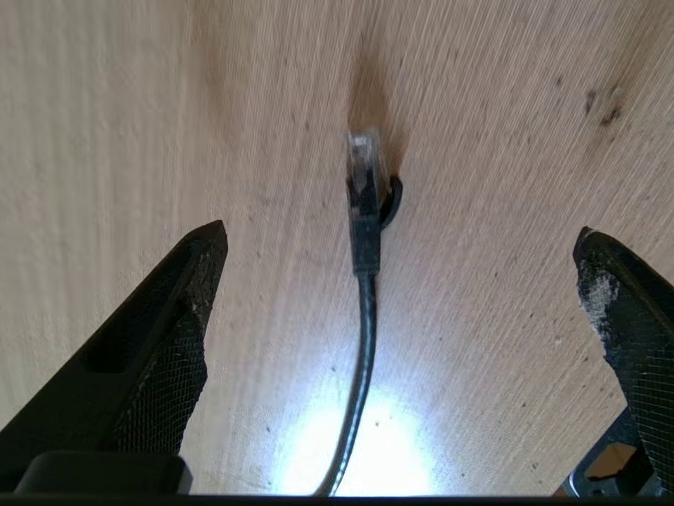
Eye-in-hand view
<question>Which is the more distant of the spot at pixel (127,413) and the wooden table at pixel (55,141)?</question>
<answer>Probably the wooden table at pixel (55,141).</answer>
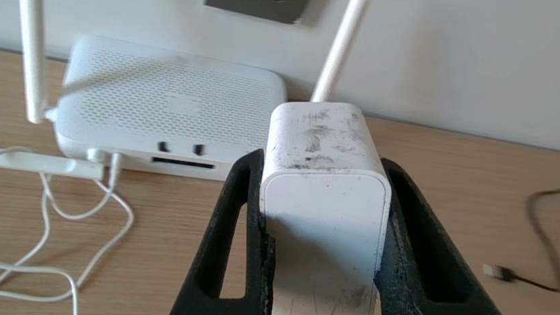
<question>Which is the more distant of the adapter at pixel (323,208) and the router at pixel (163,99)?</question>
<answer>Probably the router.</answer>
